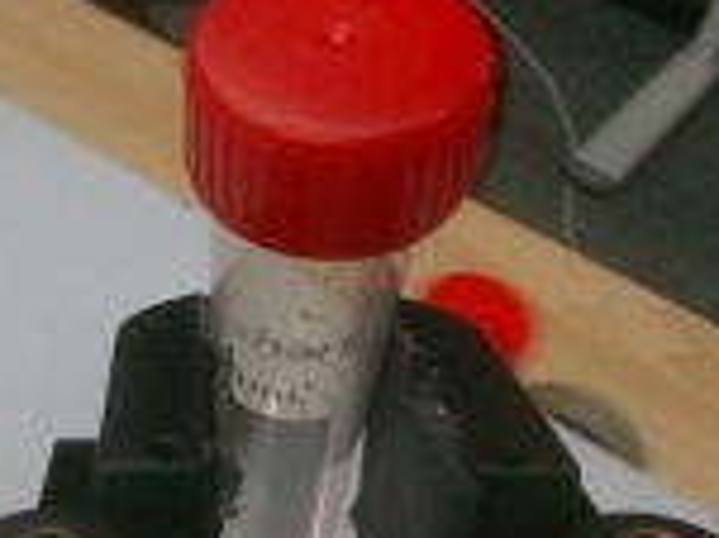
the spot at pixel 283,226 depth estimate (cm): 6
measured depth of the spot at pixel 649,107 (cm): 153
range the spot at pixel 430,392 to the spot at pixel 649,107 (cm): 152
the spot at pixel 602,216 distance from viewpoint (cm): 140
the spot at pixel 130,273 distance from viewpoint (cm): 34
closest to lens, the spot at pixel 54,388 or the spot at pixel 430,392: spot at pixel 430,392
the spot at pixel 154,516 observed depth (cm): 7
